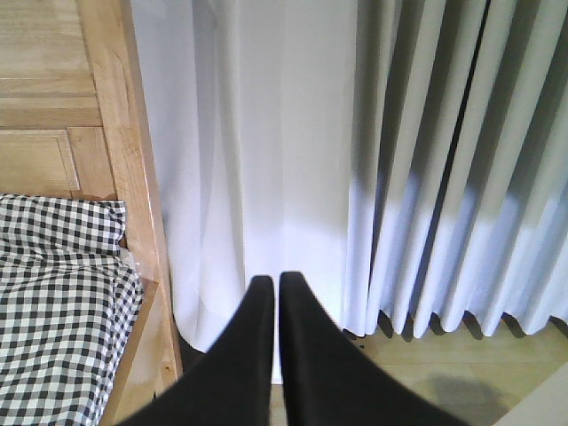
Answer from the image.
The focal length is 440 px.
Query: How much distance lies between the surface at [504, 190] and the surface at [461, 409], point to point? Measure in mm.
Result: roughly 567 mm
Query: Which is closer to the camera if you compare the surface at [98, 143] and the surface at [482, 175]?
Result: The surface at [98, 143] is closer.
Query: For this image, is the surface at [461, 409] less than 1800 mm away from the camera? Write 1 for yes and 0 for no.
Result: 1
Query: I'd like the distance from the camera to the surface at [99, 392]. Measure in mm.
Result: Close to 611 mm.
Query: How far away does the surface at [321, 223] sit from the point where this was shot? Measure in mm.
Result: The camera is 963 mm from the surface at [321, 223].
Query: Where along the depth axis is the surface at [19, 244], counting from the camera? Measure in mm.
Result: Depth: 778 mm.
